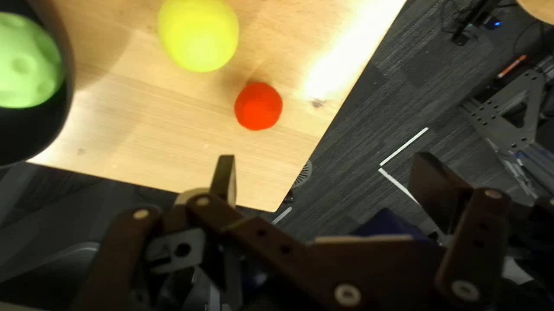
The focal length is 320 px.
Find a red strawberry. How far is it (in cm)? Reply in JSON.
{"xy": [258, 106], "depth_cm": 27.9}
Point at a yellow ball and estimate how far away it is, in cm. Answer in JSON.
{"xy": [199, 36], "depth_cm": 21.7}
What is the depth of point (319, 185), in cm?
165.6
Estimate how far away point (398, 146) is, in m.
1.57
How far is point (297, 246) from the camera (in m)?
0.08
